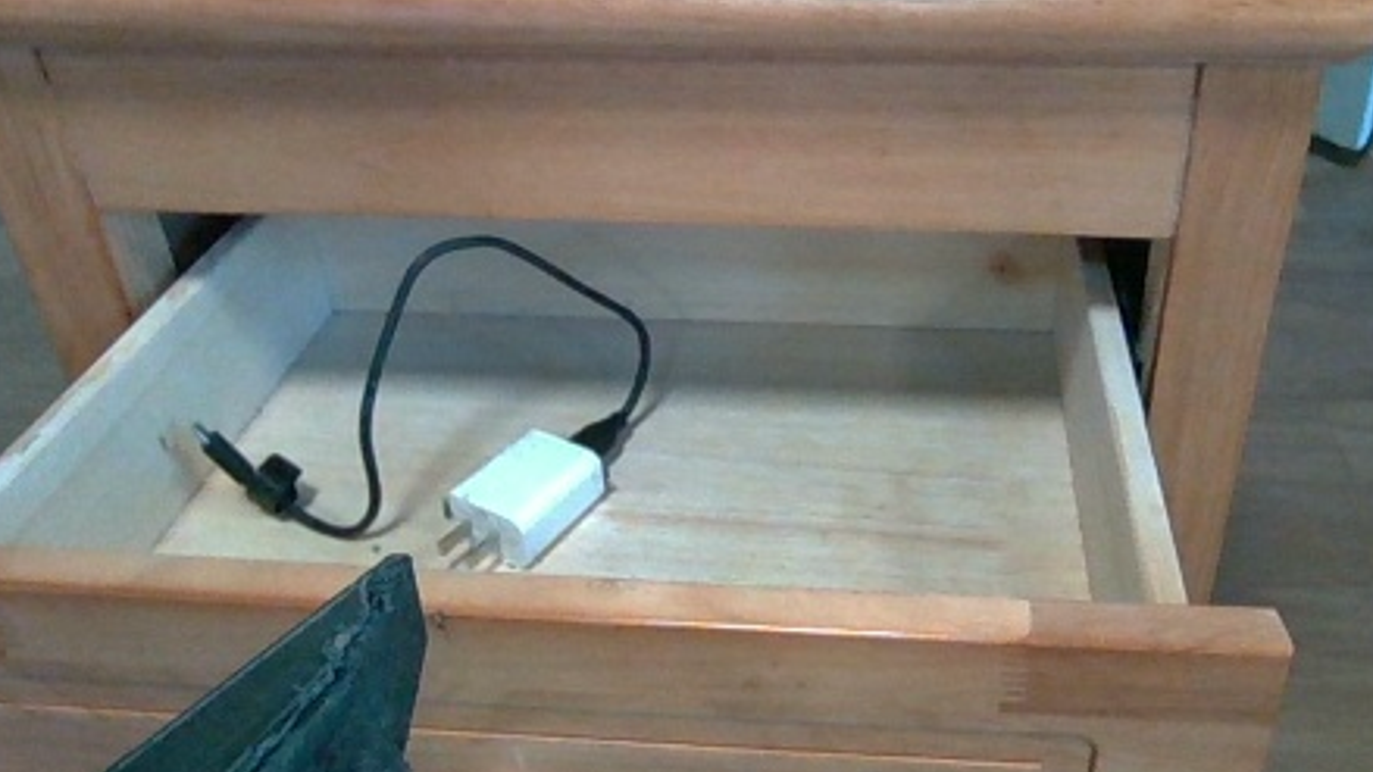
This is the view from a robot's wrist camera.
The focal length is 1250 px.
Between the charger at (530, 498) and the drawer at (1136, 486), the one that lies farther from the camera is the charger.
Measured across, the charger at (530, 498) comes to 5 cm.
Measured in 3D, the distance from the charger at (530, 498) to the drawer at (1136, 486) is 21 cm.
